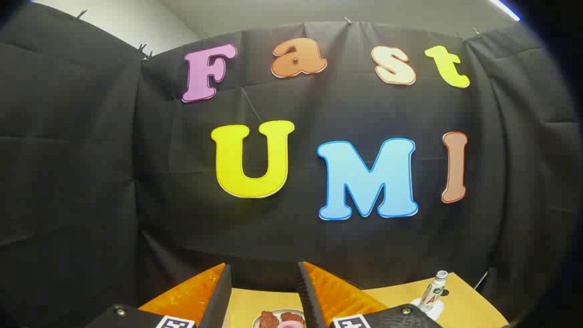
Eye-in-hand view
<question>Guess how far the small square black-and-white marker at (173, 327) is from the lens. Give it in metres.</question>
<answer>0.049 metres.</answer>
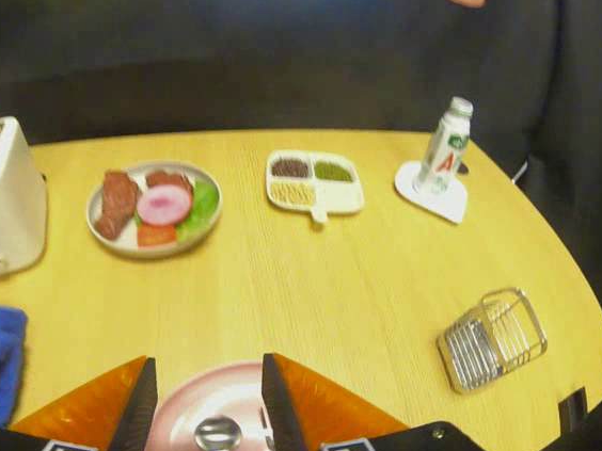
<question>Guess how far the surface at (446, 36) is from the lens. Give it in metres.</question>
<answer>0.634 metres.</answer>
